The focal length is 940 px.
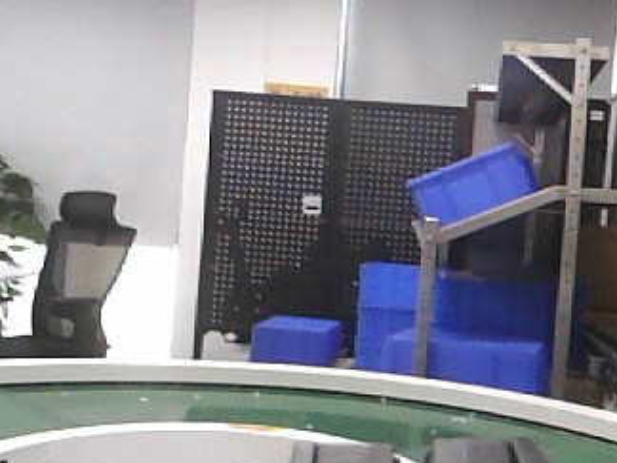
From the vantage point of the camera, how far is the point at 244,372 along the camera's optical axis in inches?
69.51

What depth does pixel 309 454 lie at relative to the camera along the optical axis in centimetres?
10.8

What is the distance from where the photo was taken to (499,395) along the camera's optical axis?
163.3cm

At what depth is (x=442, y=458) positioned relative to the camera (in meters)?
0.10

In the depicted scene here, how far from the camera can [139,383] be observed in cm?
172.6

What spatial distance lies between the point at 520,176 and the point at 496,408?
1.22 m

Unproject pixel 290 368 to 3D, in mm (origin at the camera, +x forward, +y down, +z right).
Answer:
(1768, 257, -35)

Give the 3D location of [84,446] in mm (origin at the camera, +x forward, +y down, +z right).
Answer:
(1192, 265, -272)

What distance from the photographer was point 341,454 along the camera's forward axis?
0.357 feet

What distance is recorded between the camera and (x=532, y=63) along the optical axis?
262.9 centimetres

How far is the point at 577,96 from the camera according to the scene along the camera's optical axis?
101.57 inches

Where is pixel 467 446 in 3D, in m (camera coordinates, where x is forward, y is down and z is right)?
(0.107, 0.025, 0.018)

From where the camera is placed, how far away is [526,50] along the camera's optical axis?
260.0cm
